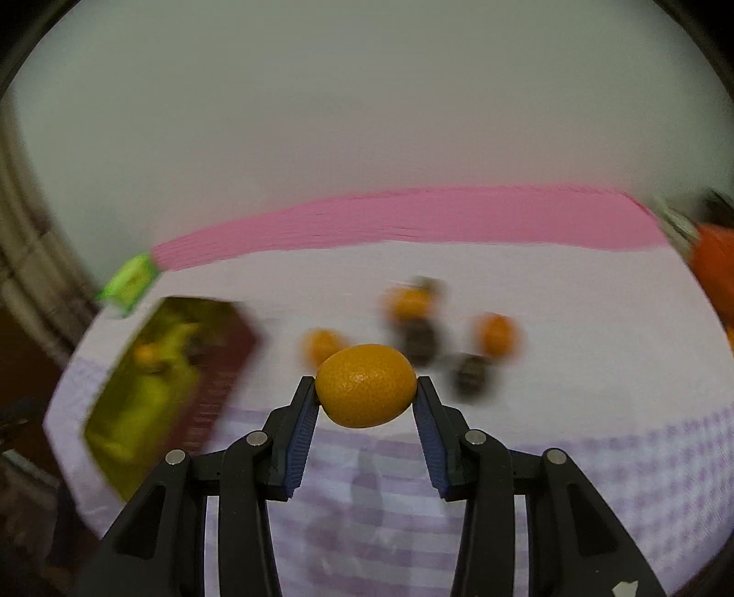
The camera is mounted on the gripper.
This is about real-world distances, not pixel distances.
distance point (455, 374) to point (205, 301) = 27.5 cm.
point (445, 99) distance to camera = 32.1 cm.
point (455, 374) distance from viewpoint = 19.7 cm.
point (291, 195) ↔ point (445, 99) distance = 32.5 cm.
